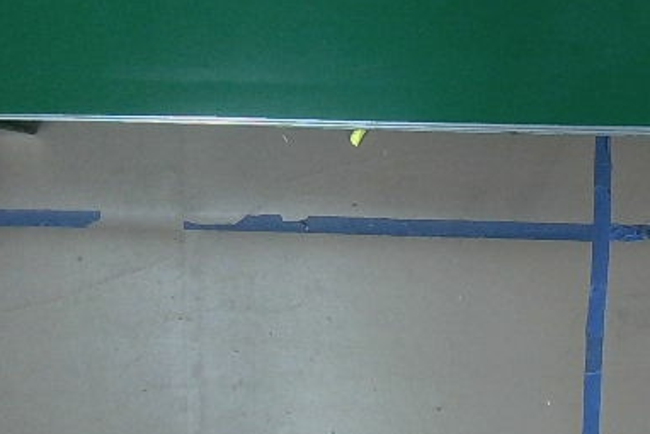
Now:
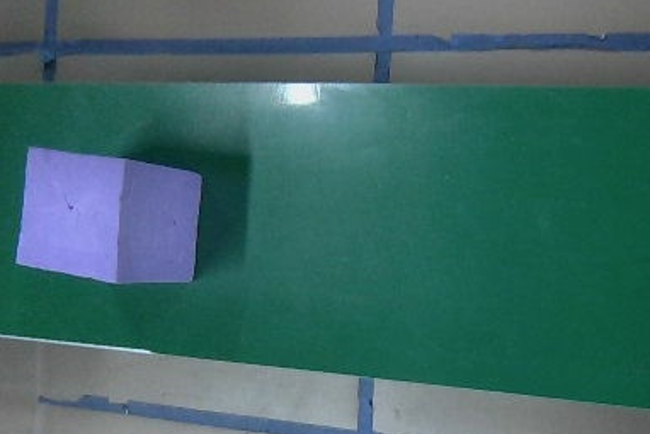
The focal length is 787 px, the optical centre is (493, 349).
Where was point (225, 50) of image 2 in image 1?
out of view
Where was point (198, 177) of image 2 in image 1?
out of view
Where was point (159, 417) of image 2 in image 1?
[348, 231]
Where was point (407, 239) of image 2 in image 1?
out of view
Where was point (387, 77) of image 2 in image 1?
out of view
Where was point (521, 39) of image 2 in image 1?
out of view
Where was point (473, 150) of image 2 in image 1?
out of view
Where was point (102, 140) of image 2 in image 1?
out of view
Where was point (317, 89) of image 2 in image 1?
out of view
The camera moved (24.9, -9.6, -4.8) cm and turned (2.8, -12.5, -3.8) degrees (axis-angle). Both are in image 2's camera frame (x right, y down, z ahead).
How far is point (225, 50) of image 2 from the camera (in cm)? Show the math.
Same point in image 1: out of view, so can't triangulate
Depth ≈ 50.0 cm
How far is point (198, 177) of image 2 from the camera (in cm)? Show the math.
Same point in image 1: out of view, so can't triangulate
Depth ≈ 42.4 cm
